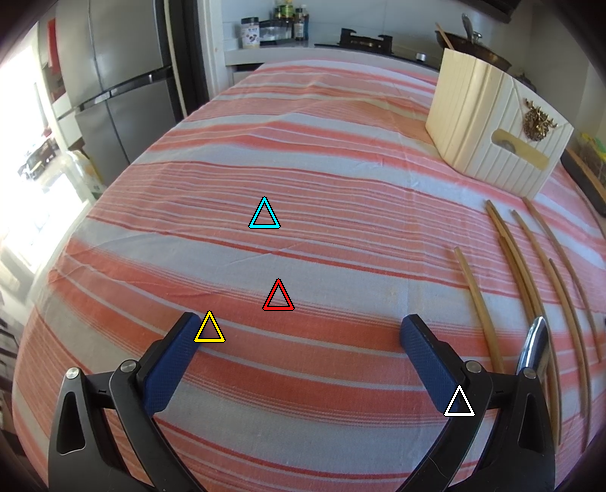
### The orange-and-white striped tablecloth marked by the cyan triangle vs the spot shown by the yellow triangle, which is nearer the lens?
the spot shown by the yellow triangle

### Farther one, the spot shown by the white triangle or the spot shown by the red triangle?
the spot shown by the red triangle

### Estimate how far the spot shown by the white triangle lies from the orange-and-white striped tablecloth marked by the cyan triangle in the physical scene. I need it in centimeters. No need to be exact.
15 centimetres

